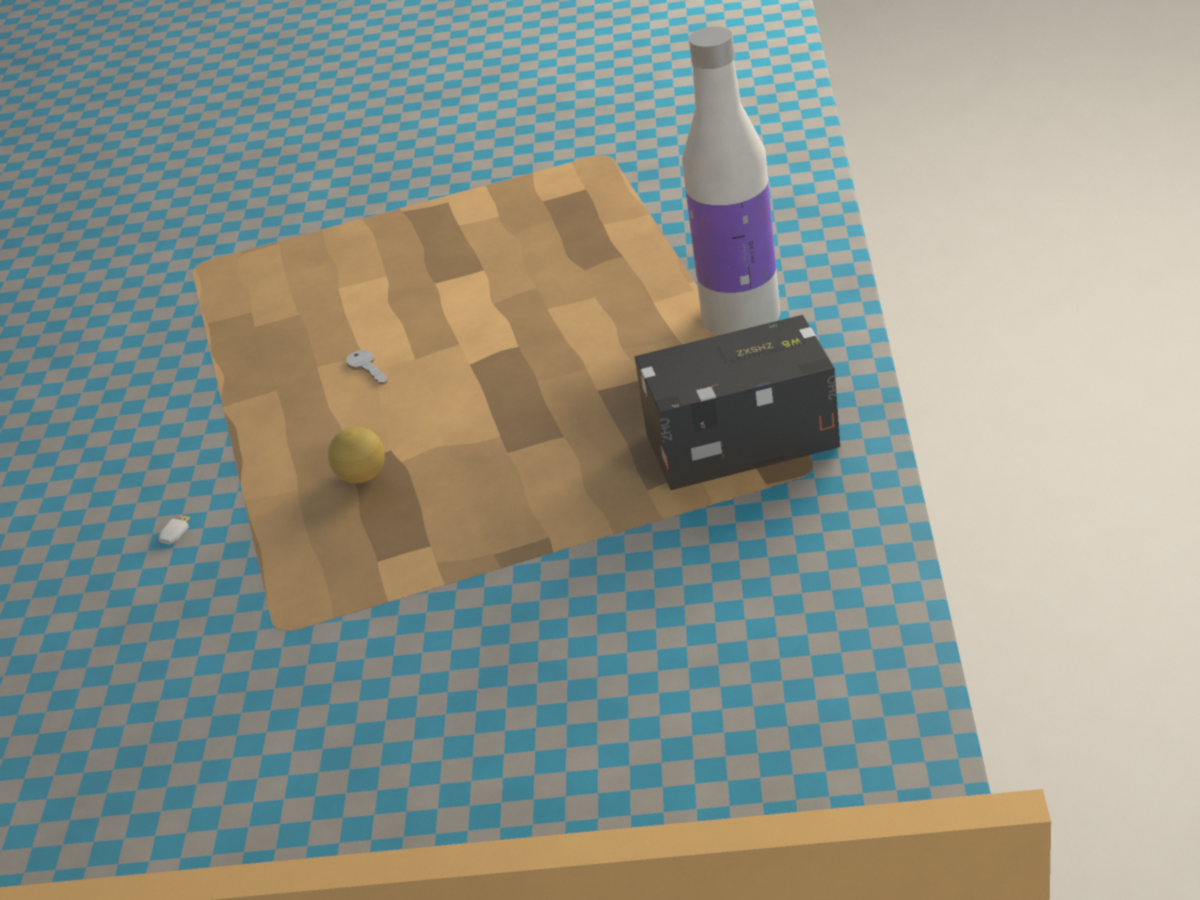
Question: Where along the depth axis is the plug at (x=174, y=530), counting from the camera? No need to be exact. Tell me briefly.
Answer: That's 1.3 metres.

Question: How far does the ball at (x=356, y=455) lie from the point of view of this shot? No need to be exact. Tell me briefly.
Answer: About 1.3 metres from the camera.

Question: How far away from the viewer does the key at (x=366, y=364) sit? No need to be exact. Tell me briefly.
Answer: Roughly 1.4 metres from the viewpoint.

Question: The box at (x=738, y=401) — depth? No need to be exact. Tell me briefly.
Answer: 1.2 metres.

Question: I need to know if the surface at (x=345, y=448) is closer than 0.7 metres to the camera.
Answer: No

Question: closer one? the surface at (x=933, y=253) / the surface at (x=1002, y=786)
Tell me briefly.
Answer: The closer one is the surface at (x=1002, y=786).

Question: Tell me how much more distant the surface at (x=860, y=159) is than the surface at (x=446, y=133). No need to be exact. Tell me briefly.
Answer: About 1.2 metres further away.

